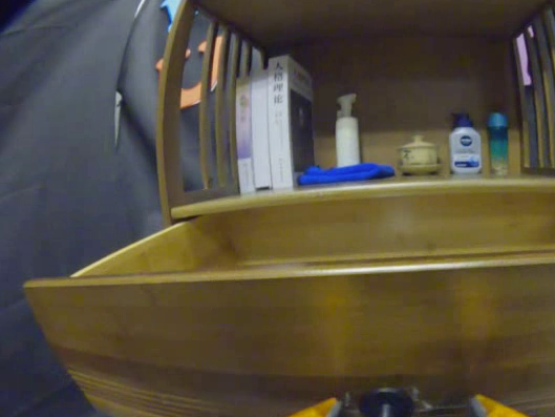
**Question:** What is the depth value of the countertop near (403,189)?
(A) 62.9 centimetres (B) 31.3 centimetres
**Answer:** B

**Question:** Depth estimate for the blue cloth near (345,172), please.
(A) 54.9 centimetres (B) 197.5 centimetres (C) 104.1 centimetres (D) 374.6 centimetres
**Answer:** A

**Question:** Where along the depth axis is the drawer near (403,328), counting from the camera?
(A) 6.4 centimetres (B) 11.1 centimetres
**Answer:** B

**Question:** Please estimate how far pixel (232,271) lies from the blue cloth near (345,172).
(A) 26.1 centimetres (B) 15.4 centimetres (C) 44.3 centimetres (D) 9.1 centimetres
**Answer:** C

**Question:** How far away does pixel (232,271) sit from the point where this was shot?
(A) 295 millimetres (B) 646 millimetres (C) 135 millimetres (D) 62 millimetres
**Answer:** C

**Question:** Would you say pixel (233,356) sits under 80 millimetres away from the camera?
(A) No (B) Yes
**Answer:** A

